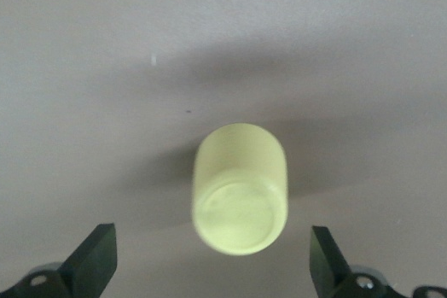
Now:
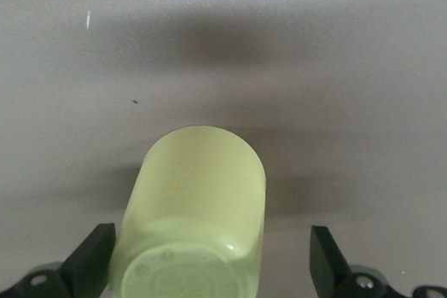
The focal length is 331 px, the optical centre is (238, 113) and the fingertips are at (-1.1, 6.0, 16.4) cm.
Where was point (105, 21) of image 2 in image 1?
[164, 59]
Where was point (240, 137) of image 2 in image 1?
[266, 129]
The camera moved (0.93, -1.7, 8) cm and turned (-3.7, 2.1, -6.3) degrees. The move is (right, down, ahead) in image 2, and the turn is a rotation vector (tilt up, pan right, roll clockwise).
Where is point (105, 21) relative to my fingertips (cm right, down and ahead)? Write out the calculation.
Same point in image 1: (164, 59)
Lens distortion: small
With the camera's turn undone = (164, 59) rotated by (3.7, -2.1, 6.3) degrees = (158, 28)
Disparity in x = 158 - 105 = 53 px
Pixels from centre = 158 - 238 = -80 px
Depth = (focal length * move right - pixels from centre * move ahead) / disparity = (331 * 0.93 - (-80) * 8) / 53 = (307.83 - (-640)) / 53 = 947.83 / 53 = 17.9 cm
Right of the camera = (x - centre x) * depth / focal length = (105 - 238) * 17.9 / 331 = -7.2 cm
Down from the camera = (y - centre y) * depth / focal length = (21 - 113) * 17.9 / 331 = -5.0 cm
Offset = (right, down, depth) - fingertips = (-7.2, -5.0, 17.9) - (-1.1, 6.0, 16.4) = (-6.1, -11.0, 1.5) cm
Between the fingers? no
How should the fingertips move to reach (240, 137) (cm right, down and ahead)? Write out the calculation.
Same point in image 1: (266, 129)
Lens distortion: small
With the camera's turn undone = (266, 129) rotated by (3.7, -2.1, 6.3) degrees = (253, 110)
Disparity in y = 110 - 137 = -27 px
Pixels from centre = 110 - 113 = -3 px
Depth = (focal length * move down - pixels from centre * move ahead) / disparity = (331 * (-1.7) - (-3) * 8) / (-27) = (-562.7 - (-24)) / (-27) = -538.7 / (-27) = 20.0 cm
Right of the camera = (x - centre x) * depth / focal length = (240 - 238) * 20.0 / 331 = 0.1 cm
Down from the camera = (y - centre y) * depth / focal length = (137 - 113) * 20.0 / 331 = 1.5 cm
Offset = (right, down, depth) - fingertips = (0.1, 1.5, 20.0) - (-1.1, 6.0, 16.4) = (1.2, -4.5, 3.6) cm
Between the fingers? no
